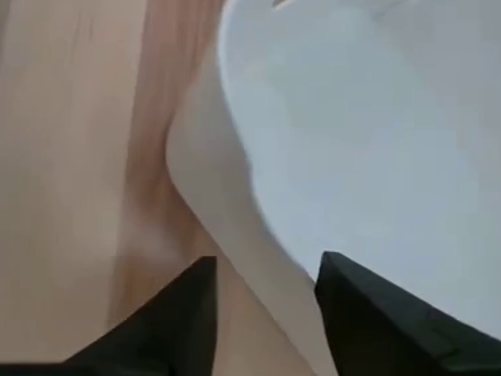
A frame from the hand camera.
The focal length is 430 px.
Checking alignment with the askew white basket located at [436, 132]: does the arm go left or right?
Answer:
right
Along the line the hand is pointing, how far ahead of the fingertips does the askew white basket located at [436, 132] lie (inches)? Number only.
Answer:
3.9
